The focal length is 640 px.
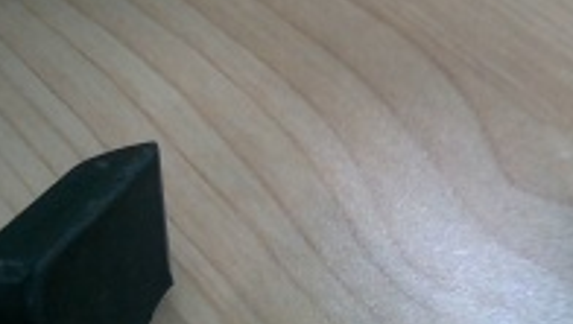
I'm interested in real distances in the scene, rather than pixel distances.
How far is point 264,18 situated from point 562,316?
8.8 centimetres

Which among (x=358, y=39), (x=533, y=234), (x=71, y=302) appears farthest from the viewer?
(x=358, y=39)

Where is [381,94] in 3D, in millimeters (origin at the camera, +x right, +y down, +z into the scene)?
(20, -14, 130)

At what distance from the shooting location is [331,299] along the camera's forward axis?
115mm

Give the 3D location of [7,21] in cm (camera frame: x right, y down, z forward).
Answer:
(-6.4, -3.3, 15.5)

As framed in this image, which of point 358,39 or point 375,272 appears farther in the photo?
point 358,39

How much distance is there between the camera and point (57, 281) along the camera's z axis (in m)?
0.069

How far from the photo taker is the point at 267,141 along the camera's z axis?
13.0 cm

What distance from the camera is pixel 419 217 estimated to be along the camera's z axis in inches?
4.64

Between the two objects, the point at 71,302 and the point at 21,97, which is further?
the point at 21,97

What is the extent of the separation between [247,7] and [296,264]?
0.062 metres

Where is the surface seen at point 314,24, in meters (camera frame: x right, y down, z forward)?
(0.007, -0.031, 0.141)

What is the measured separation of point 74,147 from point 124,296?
6.2 centimetres

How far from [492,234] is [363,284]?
2.5 cm

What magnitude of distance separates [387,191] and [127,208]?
54 millimetres

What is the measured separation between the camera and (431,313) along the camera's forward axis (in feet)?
0.362

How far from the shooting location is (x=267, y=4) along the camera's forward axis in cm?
14.5

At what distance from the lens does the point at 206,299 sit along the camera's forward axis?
119mm

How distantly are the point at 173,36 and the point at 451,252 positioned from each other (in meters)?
0.078

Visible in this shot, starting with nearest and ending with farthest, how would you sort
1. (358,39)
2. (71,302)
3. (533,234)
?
(71,302) < (533,234) < (358,39)

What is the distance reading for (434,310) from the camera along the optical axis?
11.0cm

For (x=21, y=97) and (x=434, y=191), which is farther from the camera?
(x=21, y=97)

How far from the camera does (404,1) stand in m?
0.139
